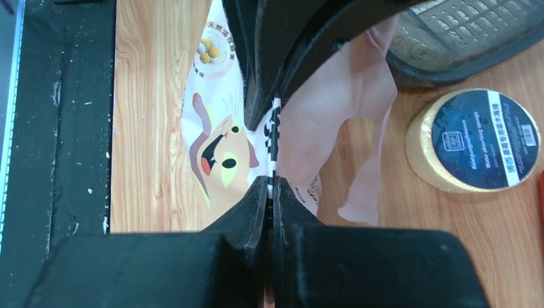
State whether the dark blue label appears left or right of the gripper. right
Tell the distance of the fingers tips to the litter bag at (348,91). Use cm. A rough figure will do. 9 centimetres
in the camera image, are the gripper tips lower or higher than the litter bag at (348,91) lower
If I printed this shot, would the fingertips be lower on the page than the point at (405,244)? no
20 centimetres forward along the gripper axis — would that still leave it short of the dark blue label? no
